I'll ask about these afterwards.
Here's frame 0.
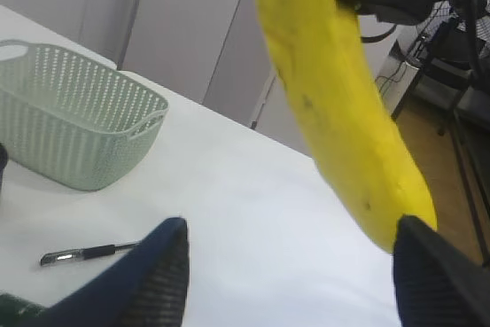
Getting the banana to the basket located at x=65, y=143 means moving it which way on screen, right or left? Left.
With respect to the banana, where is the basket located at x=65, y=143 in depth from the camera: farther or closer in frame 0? Farther.
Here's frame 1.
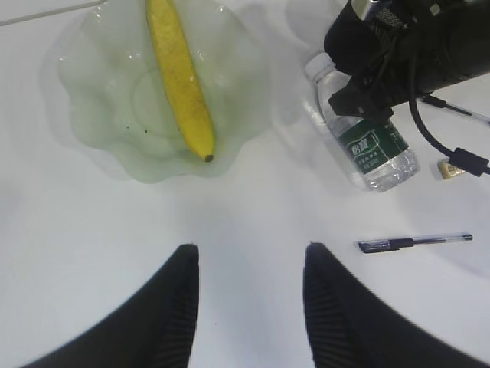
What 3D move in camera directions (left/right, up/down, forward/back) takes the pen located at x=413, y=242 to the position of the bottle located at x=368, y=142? Left 6.4 centimetres; up 11.8 centimetres; back 3.2 centimetres.
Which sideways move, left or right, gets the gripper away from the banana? Right.
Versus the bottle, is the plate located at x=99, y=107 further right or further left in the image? Left.
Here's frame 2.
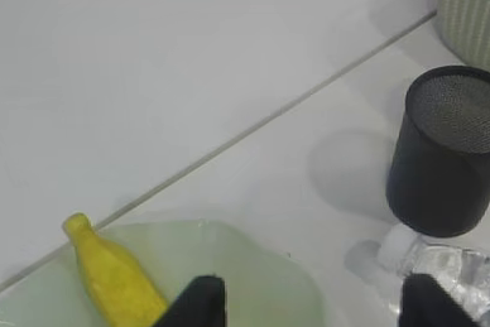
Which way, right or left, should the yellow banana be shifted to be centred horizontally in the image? Right.
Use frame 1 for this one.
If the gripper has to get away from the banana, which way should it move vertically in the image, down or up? Down.
